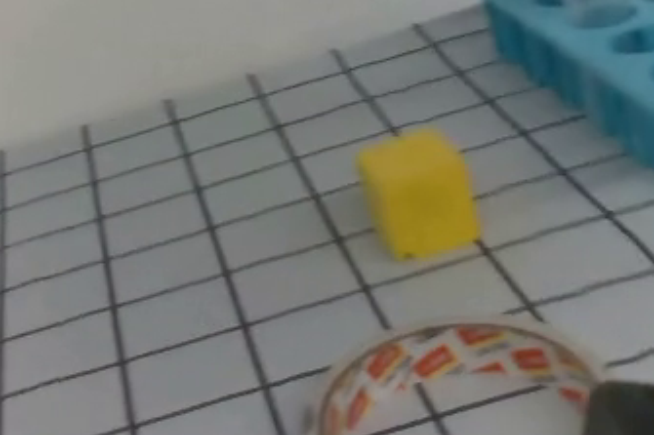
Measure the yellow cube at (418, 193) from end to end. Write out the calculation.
Physical span ≈ 5.0 cm
Edge pixels: (403, 135), (435, 252)
Span in pixels = √((435 − 403)² + (252 − 135)²) = 121 px
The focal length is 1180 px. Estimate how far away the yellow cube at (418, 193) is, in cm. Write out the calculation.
Depth = focal length × physical span / span in pixels = 1180 × 5.0 / 121 = 48.8 cm
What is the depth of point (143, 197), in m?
0.588
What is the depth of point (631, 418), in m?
0.103
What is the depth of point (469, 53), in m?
0.639
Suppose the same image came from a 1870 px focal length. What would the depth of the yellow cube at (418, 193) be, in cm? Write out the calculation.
Depth = focal length × physical span / span in pixels = 1870 × 5.0 / 121 = 77.3 cm
